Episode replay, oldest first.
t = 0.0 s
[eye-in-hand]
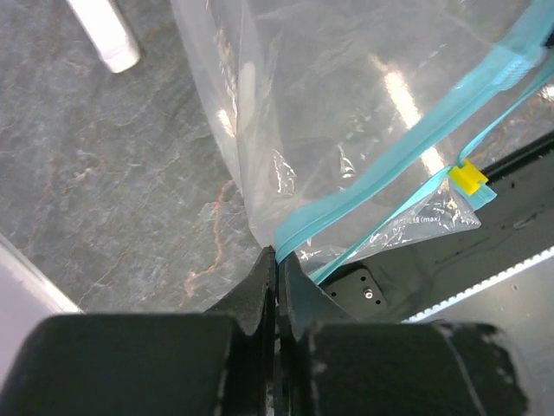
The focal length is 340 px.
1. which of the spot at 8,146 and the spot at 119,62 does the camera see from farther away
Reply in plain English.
When the spot at 8,146 and the spot at 119,62 are compared by camera distance, the farther is the spot at 8,146.
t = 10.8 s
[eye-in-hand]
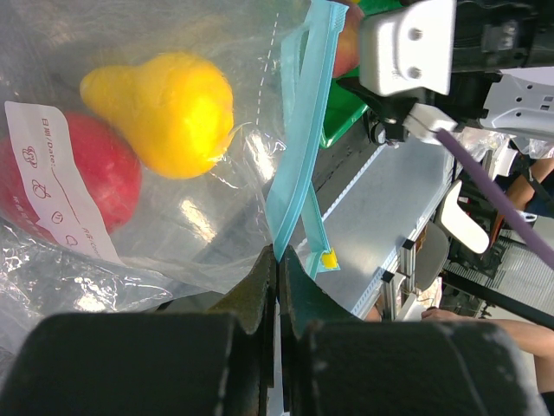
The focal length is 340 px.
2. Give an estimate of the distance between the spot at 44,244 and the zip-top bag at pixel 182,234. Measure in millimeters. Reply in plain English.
From the spot at 44,244 to the zip-top bag at pixel 182,234 it is 114 millimeters.
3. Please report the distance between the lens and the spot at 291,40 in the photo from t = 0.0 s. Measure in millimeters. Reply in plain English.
The image puts the spot at 291,40 in the photo from t = 0.0 s at a depth of 314 millimeters.
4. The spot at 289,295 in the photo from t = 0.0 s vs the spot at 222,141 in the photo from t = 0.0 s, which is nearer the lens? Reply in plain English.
Between the spot at 289,295 in the photo from t = 0.0 s and the spot at 222,141 in the photo from t = 0.0 s, the lens is nearest to the spot at 289,295 in the photo from t = 0.0 s.
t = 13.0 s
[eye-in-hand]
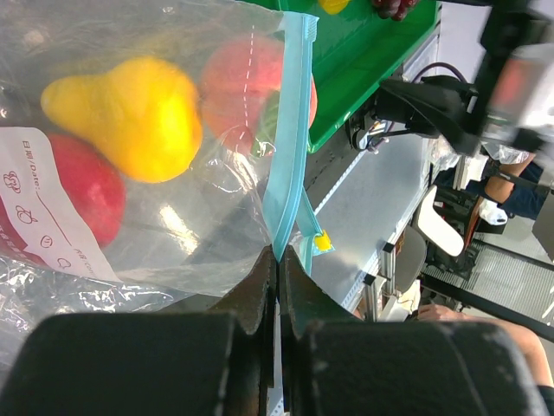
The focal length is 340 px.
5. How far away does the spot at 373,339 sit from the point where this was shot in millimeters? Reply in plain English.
The estimated depth of the spot at 373,339 from the camera is 32 millimeters.
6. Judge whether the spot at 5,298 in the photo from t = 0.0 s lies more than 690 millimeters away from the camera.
No.
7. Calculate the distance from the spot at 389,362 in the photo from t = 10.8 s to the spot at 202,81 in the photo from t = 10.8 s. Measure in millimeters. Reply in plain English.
Going straight from the spot at 389,362 in the photo from t = 10.8 s to the spot at 202,81 in the photo from t = 10.8 s covers 182 millimeters.
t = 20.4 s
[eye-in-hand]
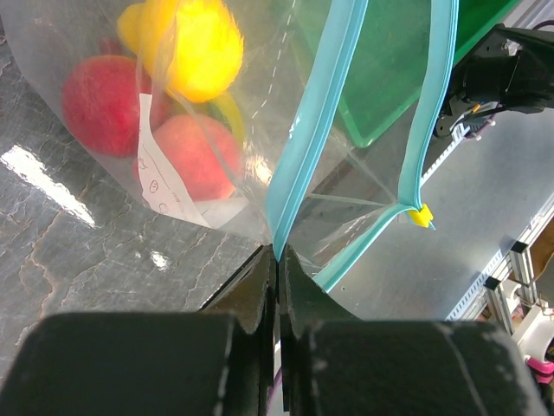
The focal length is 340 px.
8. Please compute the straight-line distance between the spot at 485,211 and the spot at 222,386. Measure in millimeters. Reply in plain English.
A string stretched from the spot at 485,211 to the spot at 222,386 would measure 759 millimeters.
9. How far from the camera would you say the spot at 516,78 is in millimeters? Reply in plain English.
The spot at 516,78 lies at roughly 434 millimeters from the camera.
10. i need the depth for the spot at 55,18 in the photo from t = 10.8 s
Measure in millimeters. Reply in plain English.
The camera's distance to the spot at 55,18 in the photo from t = 10.8 s comes out to 203 millimeters.
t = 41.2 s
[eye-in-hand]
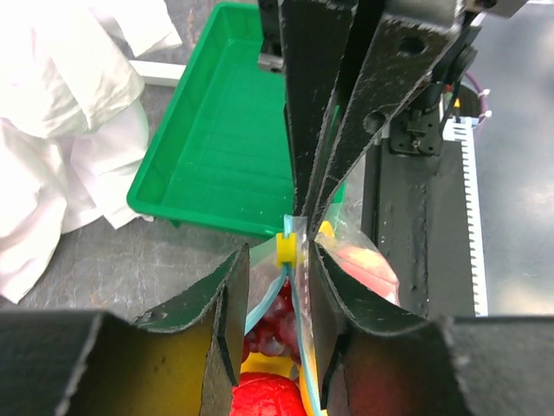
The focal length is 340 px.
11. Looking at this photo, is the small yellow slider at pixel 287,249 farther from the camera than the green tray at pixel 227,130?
No.
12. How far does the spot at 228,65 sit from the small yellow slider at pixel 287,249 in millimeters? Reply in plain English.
As the crow flies, the small yellow slider at pixel 287,249 to the spot at 228,65 is 496 millimeters.
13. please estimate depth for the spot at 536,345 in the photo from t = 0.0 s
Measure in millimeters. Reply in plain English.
Along the camera's viewing axis, the spot at 536,345 in the photo from t = 0.0 s is 451 millimeters out.
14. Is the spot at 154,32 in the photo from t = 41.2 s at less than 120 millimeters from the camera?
No.
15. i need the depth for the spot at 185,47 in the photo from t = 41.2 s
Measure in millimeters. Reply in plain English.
The depth of the spot at 185,47 in the photo from t = 41.2 s is 580 millimeters.
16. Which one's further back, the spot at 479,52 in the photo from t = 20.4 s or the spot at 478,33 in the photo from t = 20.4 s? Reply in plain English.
Looking at the spot at 479,52 in the photo from t = 20.4 s and the spot at 478,33 in the photo from t = 20.4 s, the one further back is the spot at 479,52 in the photo from t = 20.4 s.
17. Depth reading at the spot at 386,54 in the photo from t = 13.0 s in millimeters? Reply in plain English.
In camera coordinates, the spot at 386,54 in the photo from t = 13.0 s has a depth of 482 millimeters.
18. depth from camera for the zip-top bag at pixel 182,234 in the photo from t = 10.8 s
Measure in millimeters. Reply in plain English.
Measured from the camera, the zip-top bag at pixel 182,234 in the photo from t = 10.8 s is 326 millimeters away.
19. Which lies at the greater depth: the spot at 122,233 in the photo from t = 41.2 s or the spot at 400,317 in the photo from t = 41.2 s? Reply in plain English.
Of the two, the spot at 122,233 in the photo from t = 41.2 s and the spot at 400,317 in the photo from t = 41.2 s, the farther is the spot at 122,233 in the photo from t = 41.2 s.
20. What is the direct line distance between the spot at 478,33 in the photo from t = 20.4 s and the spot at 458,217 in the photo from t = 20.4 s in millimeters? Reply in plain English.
The spot at 478,33 in the photo from t = 20.4 s and the spot at 458,217 in the photo from t = 20.4 s are 325 millimeters apart.
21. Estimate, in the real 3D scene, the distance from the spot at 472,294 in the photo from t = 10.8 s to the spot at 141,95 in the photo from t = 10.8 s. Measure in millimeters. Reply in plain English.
The distance of the spot at 472,294 in the photo from t = 10.8 s from the spot at 141,95 in the photo from t = 10.8 s is about 4422 millimeters.
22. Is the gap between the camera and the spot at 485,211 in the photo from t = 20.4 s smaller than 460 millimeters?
No.
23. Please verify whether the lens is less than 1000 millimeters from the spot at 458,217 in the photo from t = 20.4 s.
Yes.
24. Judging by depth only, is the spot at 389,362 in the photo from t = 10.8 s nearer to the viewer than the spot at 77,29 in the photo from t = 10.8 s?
Yes.
